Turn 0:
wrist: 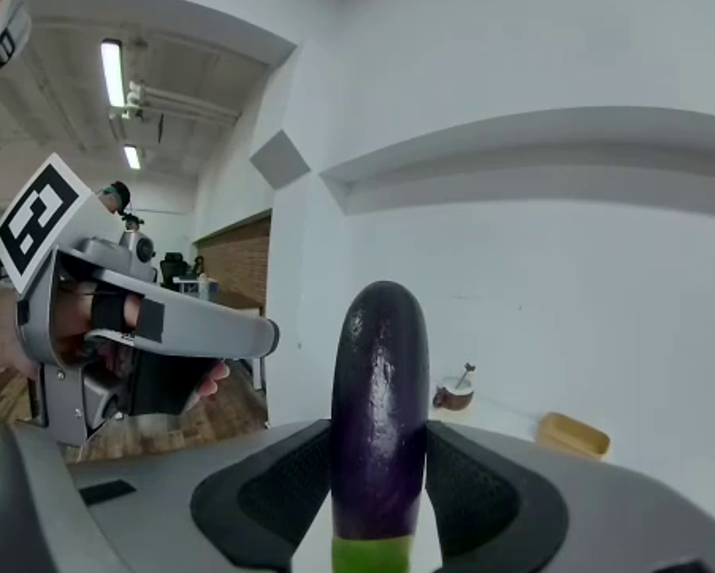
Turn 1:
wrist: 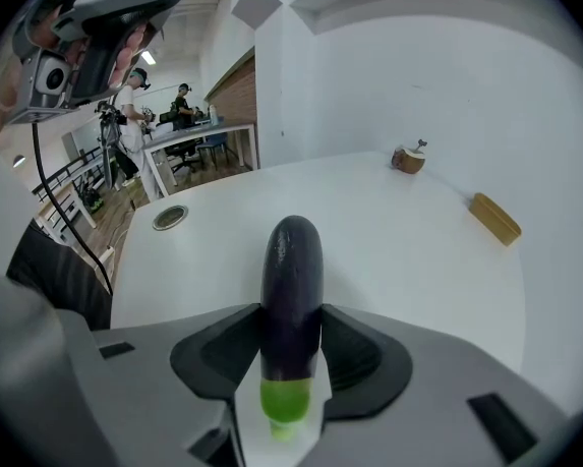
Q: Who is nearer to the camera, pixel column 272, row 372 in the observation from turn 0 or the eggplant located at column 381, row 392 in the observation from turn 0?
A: eggplant located at column 381, row 392 in the observation from turn 0
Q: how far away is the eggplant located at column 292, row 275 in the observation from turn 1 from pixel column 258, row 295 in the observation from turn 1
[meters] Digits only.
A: 0.07
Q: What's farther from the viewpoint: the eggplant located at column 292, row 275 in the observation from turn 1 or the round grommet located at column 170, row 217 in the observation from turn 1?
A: round grommet
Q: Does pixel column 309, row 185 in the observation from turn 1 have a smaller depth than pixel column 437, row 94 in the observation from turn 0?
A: Yep.
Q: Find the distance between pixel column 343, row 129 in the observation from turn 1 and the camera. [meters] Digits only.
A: 0.66
